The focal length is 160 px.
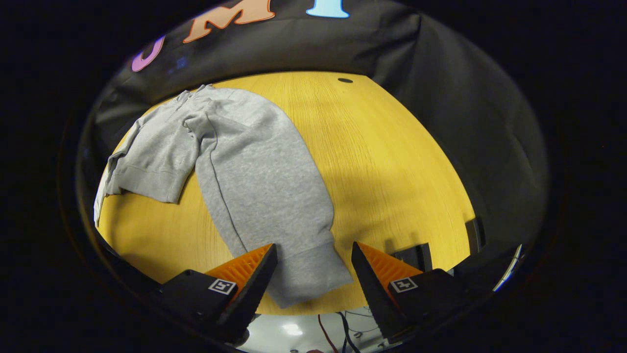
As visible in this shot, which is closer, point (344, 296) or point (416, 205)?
point (344, 296)

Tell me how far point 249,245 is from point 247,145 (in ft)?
0.532

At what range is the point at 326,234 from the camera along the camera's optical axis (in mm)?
159

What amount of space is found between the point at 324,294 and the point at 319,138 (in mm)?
251

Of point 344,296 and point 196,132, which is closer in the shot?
point 344,296

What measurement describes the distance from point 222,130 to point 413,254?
1.110 ft

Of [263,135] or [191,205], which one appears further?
[263,135]

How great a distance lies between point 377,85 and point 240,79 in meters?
0.559

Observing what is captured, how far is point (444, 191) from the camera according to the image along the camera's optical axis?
203 millimetres

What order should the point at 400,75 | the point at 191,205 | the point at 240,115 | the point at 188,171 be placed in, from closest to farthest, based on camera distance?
the point at 191,205 < the point at 188,171 < the point at 240,115 < the point at 400,75

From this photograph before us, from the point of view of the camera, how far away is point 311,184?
192 millimetres

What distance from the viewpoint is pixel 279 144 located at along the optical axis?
22.7 cm

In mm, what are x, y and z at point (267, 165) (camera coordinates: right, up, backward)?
(-63, 22, -204)

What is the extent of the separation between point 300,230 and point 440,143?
747mm

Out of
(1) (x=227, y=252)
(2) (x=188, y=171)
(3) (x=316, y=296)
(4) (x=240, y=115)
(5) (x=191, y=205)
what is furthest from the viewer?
(4) (x=240, y=115)

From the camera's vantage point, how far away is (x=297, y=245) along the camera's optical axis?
5.95 inches

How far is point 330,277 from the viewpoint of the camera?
13.0cm

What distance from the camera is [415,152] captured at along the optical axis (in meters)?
0.250

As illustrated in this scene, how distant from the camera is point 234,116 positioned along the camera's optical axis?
0.259 meters

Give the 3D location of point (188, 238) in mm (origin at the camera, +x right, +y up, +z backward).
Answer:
(-162, -85, -141)

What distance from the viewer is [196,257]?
12.9cm

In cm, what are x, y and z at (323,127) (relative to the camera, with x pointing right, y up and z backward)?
(1.8, 11.3, -27.8)
